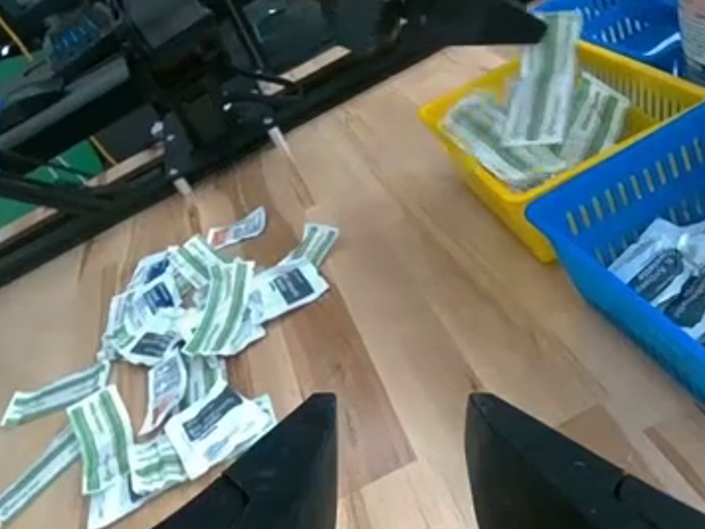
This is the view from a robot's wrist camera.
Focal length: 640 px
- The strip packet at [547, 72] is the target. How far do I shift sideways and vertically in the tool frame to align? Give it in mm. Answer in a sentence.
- In the gripper frame, pointing the fingers straight at the strip packet at [547, 72] calls for a shift of 106 millimetres right and 53 millimetres up.
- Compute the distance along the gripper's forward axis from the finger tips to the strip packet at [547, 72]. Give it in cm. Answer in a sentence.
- The along-axis distance from the fingertips to the strip packet at [547, 72] works out to 30.5 centimetres.
